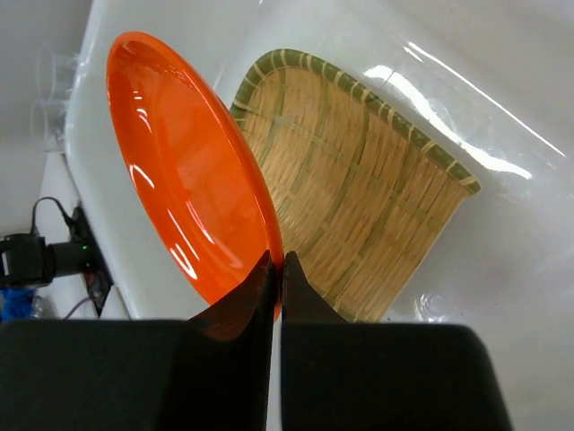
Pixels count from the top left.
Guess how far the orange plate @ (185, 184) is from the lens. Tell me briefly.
Around 0.210m.
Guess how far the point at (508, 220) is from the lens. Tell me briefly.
Around 0.207m.
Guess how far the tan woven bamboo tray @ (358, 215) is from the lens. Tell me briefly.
Around 0.254m.
